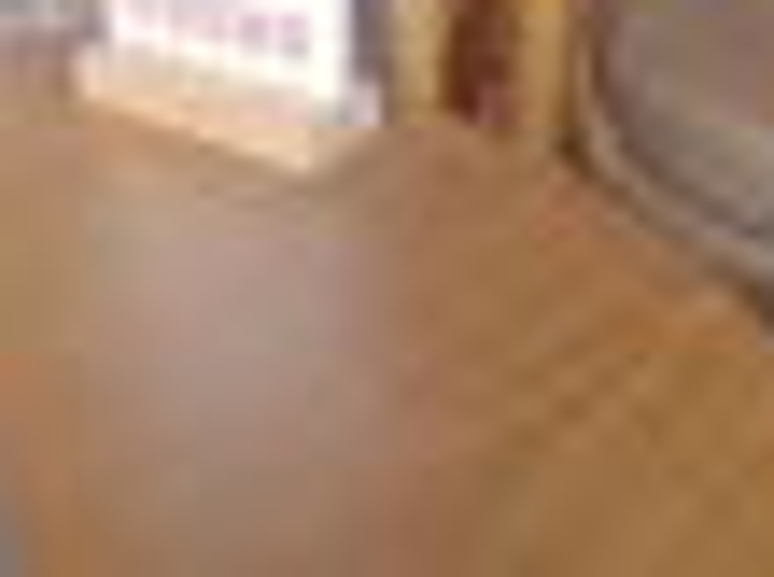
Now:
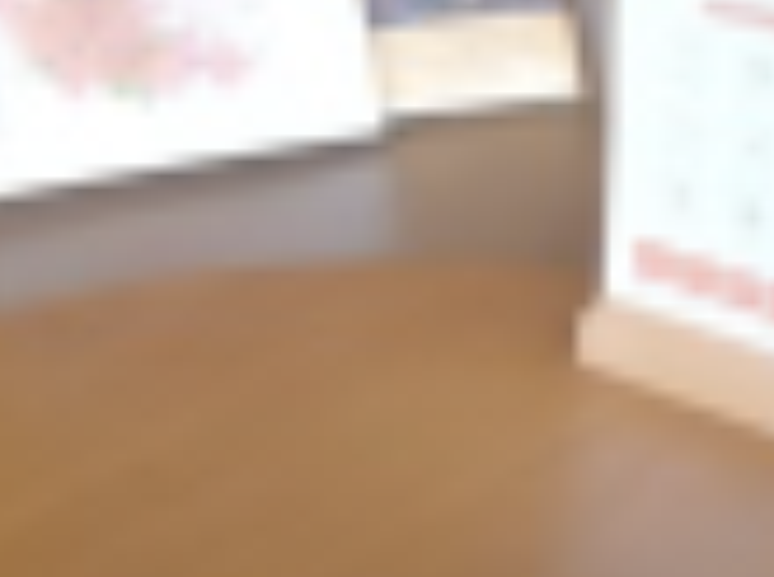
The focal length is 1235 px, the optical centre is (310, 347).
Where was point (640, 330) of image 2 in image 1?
[136, 67]
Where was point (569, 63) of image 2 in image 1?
out of view
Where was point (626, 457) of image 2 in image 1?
[87, 170]
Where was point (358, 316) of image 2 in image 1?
out of view
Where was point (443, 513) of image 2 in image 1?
out of view
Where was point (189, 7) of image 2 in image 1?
out of view
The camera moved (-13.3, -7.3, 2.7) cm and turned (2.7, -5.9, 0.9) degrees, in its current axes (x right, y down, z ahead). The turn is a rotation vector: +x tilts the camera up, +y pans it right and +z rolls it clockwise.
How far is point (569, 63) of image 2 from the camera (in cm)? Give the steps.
Same point in image 1: out of view, so can't triangulate
Depth by eye ≈ 84.5 cm
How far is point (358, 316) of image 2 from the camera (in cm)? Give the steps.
Same point in image 1: out of view, so can't triangulate
Depth by eye ≈ 46.0 cm
